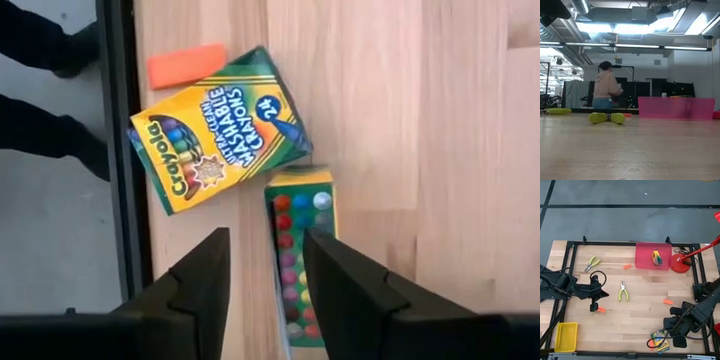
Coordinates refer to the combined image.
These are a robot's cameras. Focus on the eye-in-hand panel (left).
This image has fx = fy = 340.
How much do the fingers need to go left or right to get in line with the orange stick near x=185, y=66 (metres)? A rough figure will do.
left 0.05
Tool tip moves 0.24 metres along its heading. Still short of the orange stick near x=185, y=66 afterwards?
no
